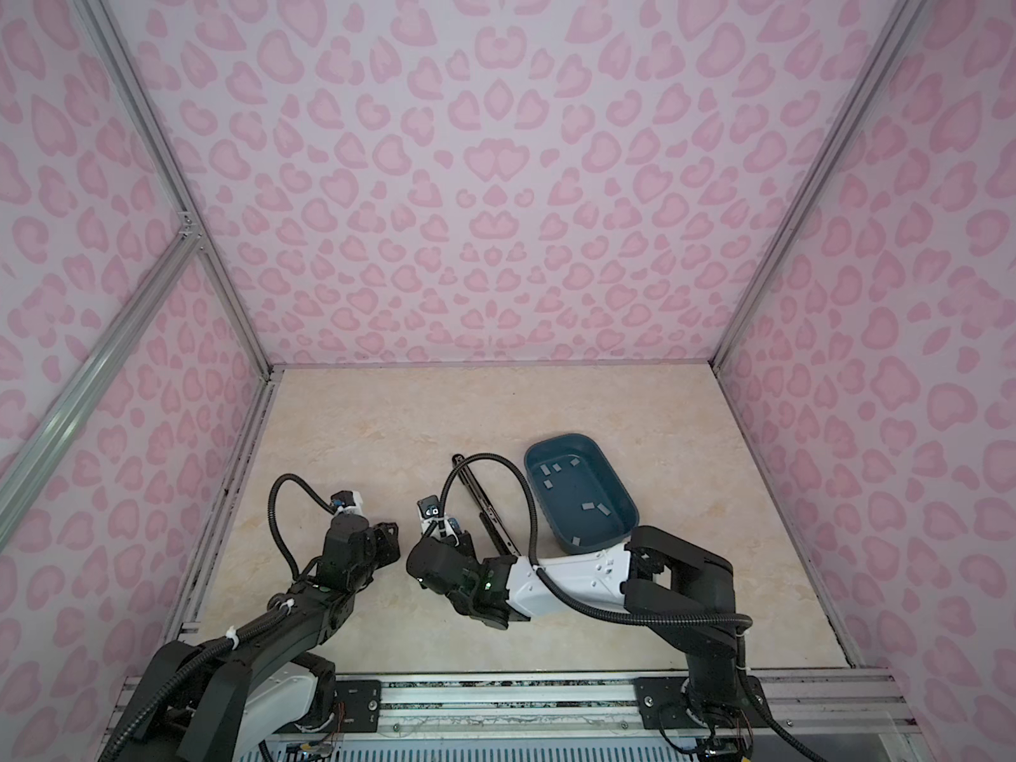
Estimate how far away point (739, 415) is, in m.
1.18
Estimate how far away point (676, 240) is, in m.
1.01
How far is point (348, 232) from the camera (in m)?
0.99
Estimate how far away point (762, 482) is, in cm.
104.6
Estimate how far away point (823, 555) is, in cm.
92.6
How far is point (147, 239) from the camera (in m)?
0.84
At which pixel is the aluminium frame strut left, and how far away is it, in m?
(33, 470), 0.576 m
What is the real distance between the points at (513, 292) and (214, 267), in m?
0.65
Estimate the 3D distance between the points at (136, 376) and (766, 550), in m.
1.20
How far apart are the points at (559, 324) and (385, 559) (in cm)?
69.8
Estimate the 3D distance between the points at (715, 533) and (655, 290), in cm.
54.7
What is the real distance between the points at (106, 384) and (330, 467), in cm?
45.2
